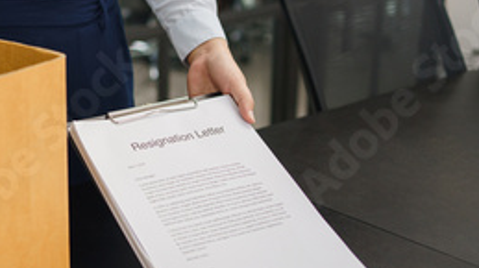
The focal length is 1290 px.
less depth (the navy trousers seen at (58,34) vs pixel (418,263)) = pixel (418,263)
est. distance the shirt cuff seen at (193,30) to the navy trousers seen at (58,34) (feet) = 0.8
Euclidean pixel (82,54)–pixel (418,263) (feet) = 2.3
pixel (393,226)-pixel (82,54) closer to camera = pixel (393,226)
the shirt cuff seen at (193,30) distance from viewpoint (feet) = 6.2
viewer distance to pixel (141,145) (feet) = 4.8
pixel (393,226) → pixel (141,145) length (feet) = 1.3
